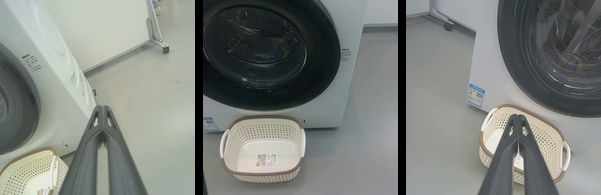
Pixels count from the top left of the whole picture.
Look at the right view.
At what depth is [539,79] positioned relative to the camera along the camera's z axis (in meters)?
0.36

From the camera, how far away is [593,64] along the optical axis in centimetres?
34.1

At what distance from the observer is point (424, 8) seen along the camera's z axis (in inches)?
36.84

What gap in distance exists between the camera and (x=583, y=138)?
19.27 inches

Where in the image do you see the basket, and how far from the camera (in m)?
(548,135), 0.493 m

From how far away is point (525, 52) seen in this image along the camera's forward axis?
332 millimetres

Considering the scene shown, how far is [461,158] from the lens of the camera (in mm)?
452

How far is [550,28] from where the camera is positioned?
31.4 centimetres

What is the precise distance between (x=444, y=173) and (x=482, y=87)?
0.973 feet

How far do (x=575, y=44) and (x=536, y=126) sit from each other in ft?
1.03

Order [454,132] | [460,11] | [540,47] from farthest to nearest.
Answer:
[460,11] → [454,132] → [540,47]

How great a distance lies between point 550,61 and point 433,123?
46.6 cm

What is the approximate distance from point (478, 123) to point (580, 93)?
15.71 inches

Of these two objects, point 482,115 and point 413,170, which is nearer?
point 413,170

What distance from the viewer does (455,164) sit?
0.44 m

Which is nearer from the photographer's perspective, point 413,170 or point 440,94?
point 413,170

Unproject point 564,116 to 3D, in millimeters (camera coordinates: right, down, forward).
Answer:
(218, 69, 450)

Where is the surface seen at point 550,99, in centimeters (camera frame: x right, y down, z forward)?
(14.2, 0.7, 38.1)
